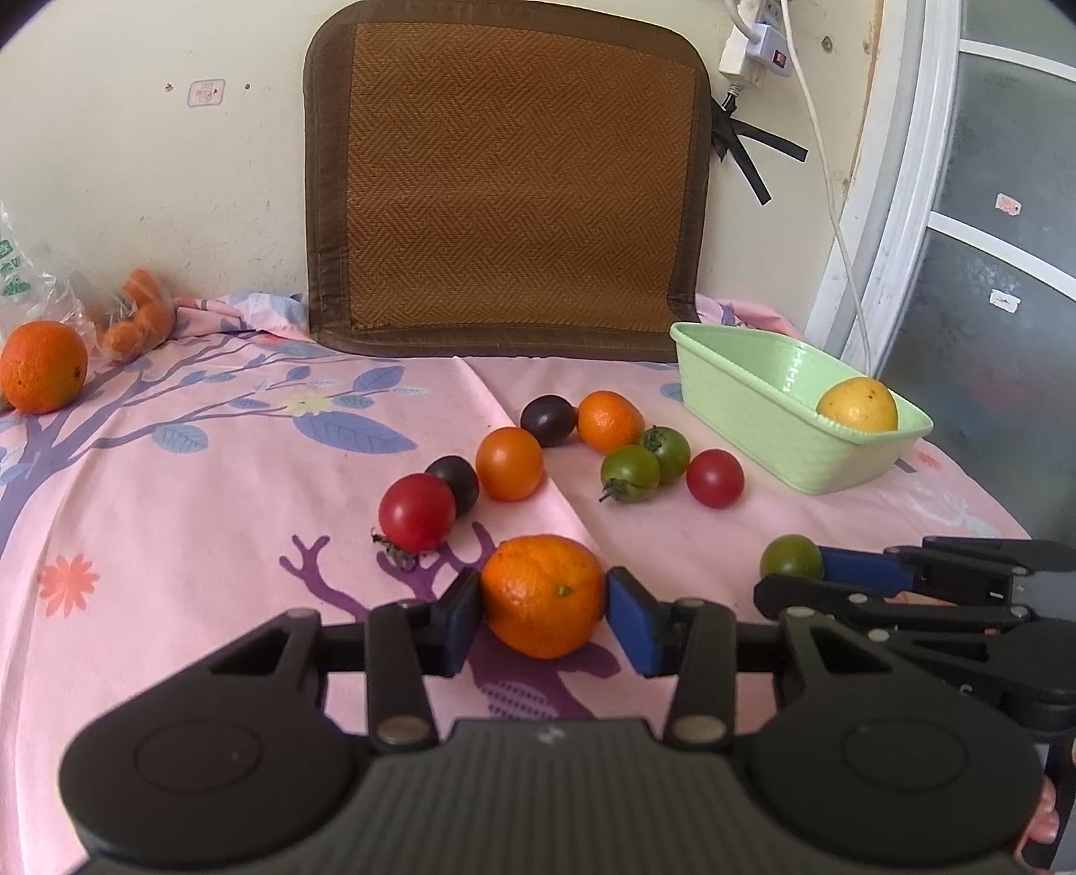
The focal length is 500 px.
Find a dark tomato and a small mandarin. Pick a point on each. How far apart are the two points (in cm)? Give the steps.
Dark tomato: at (454, 481), depth ~ 19.6 cm
Small mandarin: at (608, 421), depth ~ 25.6 cm
Gap in the image plane ~ 7.4 cm
Depth gap = 25.6 - 19.6 = 6.0 cm
Straight-line distance = sqrt(gap in the image plane**2 + depth gap**2) = sqrt(7.4**2 + 6.0**2) = 9.5 cm
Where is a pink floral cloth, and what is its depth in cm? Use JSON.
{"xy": [202, 538], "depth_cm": 16.2}
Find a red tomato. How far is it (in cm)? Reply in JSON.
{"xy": [715, 478], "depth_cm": 23.6}
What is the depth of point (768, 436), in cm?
28.0
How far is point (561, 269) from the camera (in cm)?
45.2
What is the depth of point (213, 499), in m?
0.18
